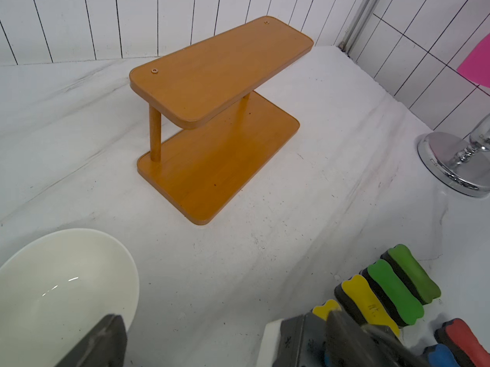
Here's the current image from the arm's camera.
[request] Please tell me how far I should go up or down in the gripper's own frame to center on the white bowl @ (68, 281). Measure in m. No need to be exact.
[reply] For the arm to point straight at the white bowl @ (68, 281), its up/down shift in gripper coordinates is 0.13 m down.
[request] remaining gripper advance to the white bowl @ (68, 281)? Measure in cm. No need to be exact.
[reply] That'd be 14 cm.
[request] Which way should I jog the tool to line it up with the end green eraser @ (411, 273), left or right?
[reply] Right, I think.
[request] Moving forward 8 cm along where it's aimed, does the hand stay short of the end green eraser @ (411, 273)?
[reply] yes
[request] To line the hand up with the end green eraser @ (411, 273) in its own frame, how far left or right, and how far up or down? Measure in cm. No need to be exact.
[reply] To line the gripper up with the end green eraser @ (411, 273) in its own frame, it should move 25 cm right and 17 cm down.
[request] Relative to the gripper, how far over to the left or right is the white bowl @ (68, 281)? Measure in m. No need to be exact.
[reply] 0.16 m left to line up with the white bowl @ (68, 281).
